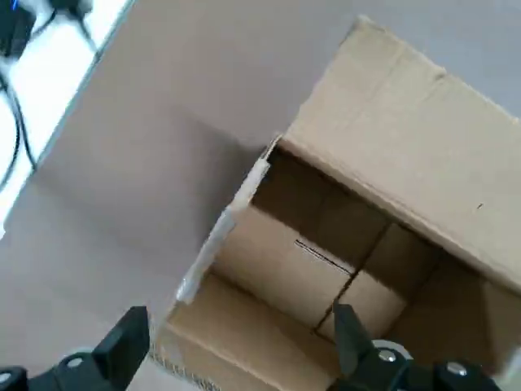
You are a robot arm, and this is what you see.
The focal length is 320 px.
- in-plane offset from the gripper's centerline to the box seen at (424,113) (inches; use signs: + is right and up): [5.7, 4.4]
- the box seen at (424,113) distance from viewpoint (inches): 10.3
